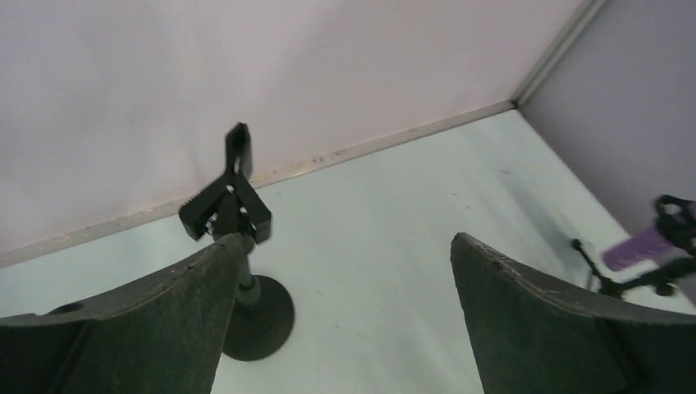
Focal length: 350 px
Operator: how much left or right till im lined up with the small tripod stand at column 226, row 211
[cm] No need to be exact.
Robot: left 7 centimetres
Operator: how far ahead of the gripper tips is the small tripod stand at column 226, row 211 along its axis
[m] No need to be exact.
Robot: about 0.04 metres
